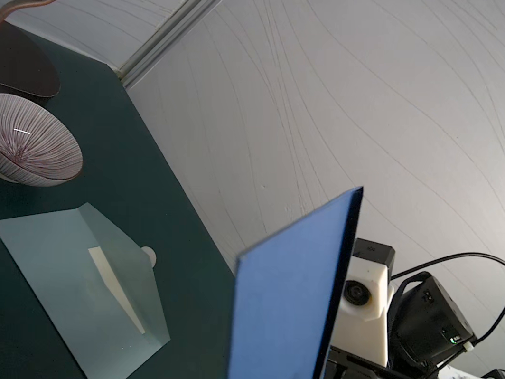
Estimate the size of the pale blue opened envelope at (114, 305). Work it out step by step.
Real size ≈ 21.8 cm
Edges: (56, 211), (147, 359)
Apparent size = √((147 − 56)² + (359 − 211)²) = 174 px
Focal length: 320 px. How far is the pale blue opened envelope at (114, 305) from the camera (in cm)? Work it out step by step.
Depth = focal length × real size / apparent size = 320 × 21.8 / 174 = 40.1 cm
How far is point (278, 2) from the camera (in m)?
0.67
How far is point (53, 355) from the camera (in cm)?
33.1
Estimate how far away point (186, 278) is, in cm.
58.3
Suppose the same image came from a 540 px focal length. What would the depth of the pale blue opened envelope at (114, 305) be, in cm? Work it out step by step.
Depth = focal length × real size / apparent size = 540 × 21.8 / 174 = 67.7 cm
